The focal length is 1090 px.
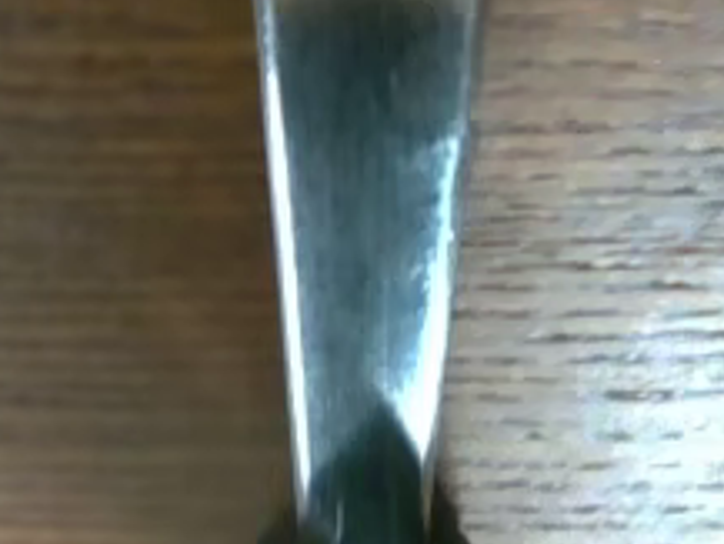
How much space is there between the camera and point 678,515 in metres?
0.096

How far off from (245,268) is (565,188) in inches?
0.97

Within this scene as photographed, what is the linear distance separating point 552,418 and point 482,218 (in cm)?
2.0

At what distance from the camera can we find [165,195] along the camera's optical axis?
0.079 m

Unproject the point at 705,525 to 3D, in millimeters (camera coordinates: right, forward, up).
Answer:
(30, 97, -22)

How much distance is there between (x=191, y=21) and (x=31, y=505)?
0.047 meters

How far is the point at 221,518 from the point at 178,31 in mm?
45

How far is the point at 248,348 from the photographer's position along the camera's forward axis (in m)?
0.086

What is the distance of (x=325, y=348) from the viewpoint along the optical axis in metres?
0.085

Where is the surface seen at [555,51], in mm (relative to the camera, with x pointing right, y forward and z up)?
(13, 73, 15)

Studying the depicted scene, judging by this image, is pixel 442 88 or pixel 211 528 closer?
pixel 442 88

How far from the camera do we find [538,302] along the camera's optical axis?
84mm

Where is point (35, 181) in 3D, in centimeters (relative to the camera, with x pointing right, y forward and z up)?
(-2.4, 7.8, 0.7)

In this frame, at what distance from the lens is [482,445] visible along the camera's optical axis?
9.2 centimetres

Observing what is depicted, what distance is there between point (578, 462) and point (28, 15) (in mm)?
57

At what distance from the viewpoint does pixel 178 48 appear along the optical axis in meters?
0.073

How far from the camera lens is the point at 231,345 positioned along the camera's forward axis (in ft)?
0.282

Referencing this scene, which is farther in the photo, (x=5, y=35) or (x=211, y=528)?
(x=211, y=528)

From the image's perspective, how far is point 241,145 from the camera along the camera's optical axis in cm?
7.6

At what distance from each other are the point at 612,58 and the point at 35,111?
40 millimetres
